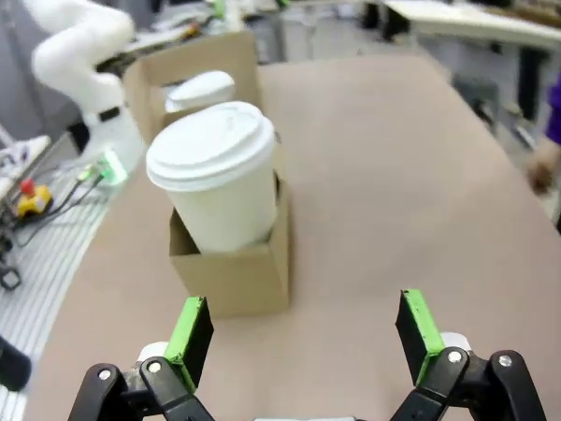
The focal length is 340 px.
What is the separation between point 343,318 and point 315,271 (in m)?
0.060

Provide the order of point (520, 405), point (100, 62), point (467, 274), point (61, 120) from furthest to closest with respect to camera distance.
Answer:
1. point (61, 120)
2. point (100, 62)
3. point (467, 274)
4. point (520, 405)

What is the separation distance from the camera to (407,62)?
0.746 metres

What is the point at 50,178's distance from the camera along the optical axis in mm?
910

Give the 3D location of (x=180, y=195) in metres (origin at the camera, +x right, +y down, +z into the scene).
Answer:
(-0.063, -0.009, 0.211)

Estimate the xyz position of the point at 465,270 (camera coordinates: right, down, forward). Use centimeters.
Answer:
(18.2, 5.9, 30.0)

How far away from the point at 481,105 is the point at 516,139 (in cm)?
40.1

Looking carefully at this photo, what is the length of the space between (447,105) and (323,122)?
23.8 cm

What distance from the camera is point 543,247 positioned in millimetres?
296

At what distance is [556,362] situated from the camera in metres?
0.204

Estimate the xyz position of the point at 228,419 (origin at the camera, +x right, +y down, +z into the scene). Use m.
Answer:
(-0.042, 0.167, 0.235)

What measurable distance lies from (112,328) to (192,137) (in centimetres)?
23.3

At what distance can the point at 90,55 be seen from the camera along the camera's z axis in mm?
592

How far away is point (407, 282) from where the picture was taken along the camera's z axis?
0.305 m

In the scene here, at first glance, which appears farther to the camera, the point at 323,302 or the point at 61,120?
the point at 61,120

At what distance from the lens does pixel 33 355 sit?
1.512 feet

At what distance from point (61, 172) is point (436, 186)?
1.030 metres

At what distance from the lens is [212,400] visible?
248mm

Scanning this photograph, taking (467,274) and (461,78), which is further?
(461,78)

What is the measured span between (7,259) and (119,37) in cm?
57.6

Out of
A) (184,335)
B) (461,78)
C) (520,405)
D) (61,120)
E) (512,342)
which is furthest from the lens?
(61,120)

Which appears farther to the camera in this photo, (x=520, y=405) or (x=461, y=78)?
(x=461, y=78)

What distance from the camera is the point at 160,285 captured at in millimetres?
349
